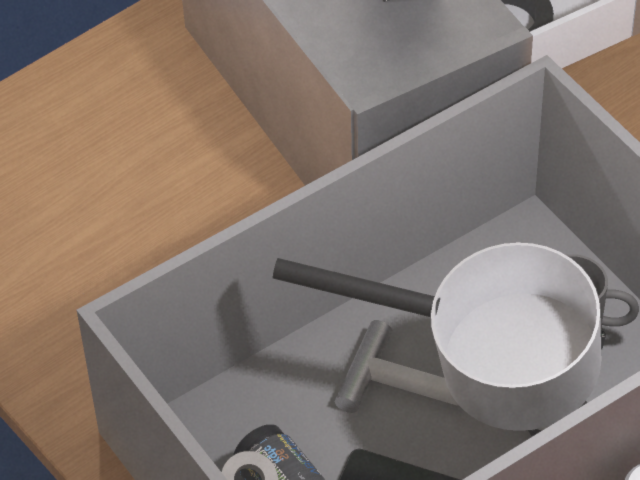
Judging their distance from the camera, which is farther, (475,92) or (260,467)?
(475,92)

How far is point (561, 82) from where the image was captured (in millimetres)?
2434

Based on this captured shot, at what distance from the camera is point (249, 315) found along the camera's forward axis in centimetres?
242.6

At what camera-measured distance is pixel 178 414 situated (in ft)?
7.992

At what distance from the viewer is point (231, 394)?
2.451 metres

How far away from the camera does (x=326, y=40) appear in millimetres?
2457

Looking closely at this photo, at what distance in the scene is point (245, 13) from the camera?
8.437 feet

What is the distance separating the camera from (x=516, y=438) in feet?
7.891

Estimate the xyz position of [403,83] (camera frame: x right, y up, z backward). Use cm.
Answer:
(9.0, 16.8, -241.4)

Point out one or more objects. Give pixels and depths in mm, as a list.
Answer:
- pot (498, 329): 2357 mm

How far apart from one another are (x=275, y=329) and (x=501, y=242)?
29.2 centimetres

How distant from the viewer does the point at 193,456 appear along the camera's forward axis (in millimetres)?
2142

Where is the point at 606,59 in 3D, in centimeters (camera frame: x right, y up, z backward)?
(35.2, 22.1, -275.4)

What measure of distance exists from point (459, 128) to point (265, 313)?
29.1cm

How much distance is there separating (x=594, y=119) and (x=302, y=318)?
39.1 cm

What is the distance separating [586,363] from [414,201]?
1.072ft

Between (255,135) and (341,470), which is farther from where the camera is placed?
(255,135)
